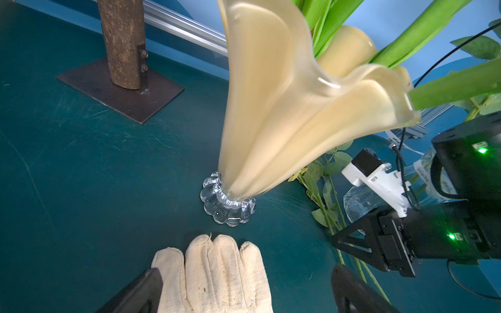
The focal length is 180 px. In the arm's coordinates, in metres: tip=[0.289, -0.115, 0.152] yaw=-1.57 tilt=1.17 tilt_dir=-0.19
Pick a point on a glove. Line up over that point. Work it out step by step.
Glove: at (217, 265)
Spot straight below the gripper: (200, 289)
Gap right in the picture ≈ 0.015 m
Gap up in the picture ≈ 0.022 m
Picture right, in the arm's axes = (cos(yaw), sin(yaw)) = (cos(-1.57), sin(-1.57)) = (0.001, -1.000)
Picture up, in the arm's axes = (-sin(yaw), cos(yaw)) = (1.000, 0.001)
Move = gap right × picture right + gap up × picture up = 0.015 × (0.001, -1.000) + 0.022 × (1.000, 0.001) = (0.022, -0.015) m
Goal = tip + move = (0.289, -0.115) + (0.022, -0.015) = (0.311, -0.130) m
Length of the move = √(0.022² + (-0.015)²) = 0.027 m
Lined up before moving (within 0.02 m)? 0.027 ≥ 0.02, so no
